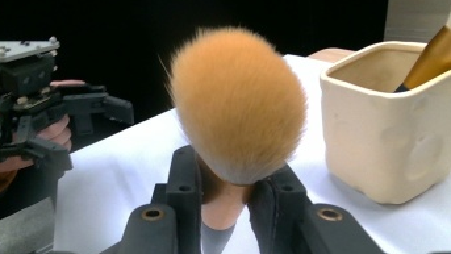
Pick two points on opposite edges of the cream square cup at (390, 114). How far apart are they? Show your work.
Actual span ~ 13.3 cm
Edges: (374, 200), (404, 42)
Span in the image = sqrt((404 - 374)**2 + (200 - 42)**2) = 161 px
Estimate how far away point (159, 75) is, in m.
1.121
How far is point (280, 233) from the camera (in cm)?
7.8
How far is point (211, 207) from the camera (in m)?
0.102
